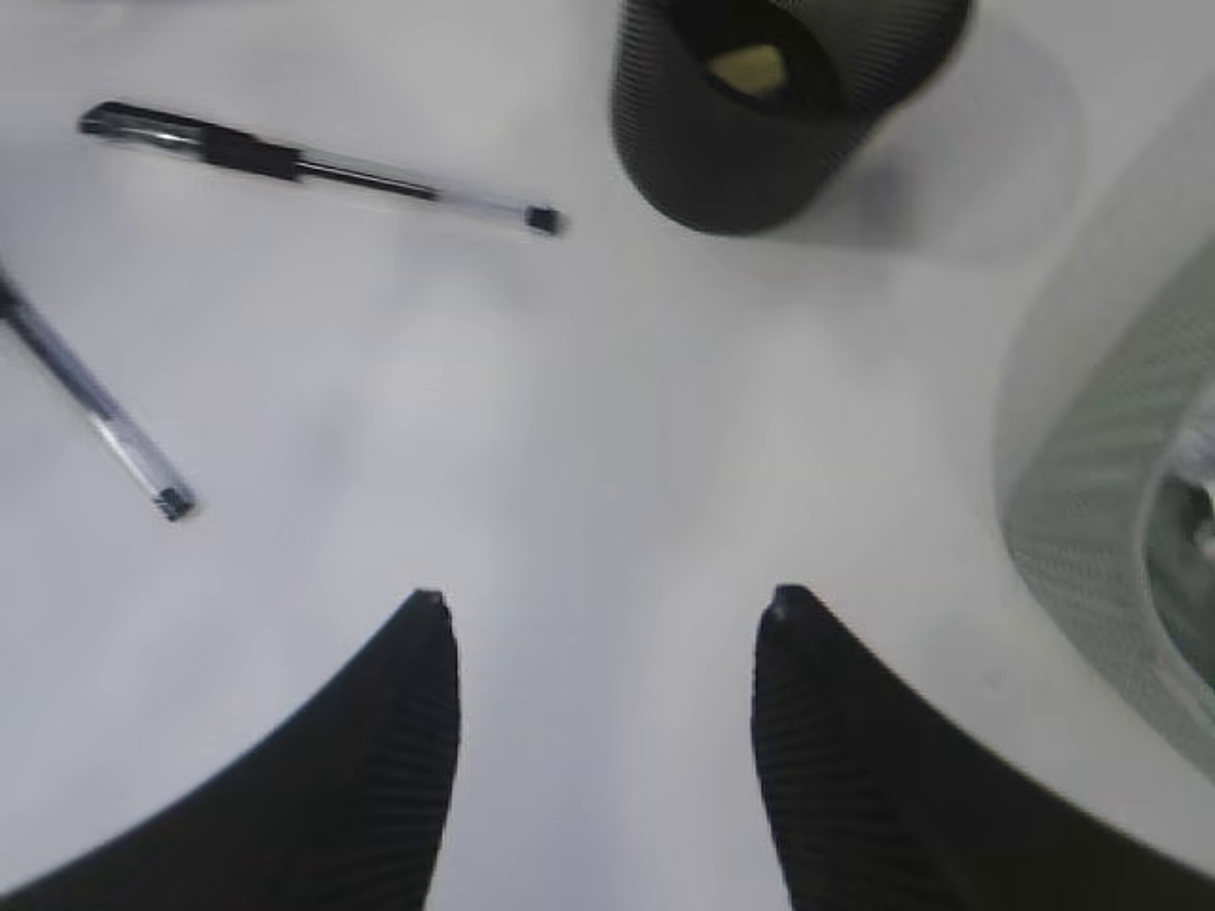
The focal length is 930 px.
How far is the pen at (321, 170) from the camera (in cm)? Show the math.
Real size ≈ 15.2 cm
Opposite edges: (87, 114), (559, 227)
Size in pixels = √((559 − 87)² + (227 − 114)²) = 485 px
Depth = focal length × real size / size in pixels = 930 × 15.2 / 485 = 29.1 cm
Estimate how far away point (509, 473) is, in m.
0.30
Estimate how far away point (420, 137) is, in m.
0.31
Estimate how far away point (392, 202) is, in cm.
30.4
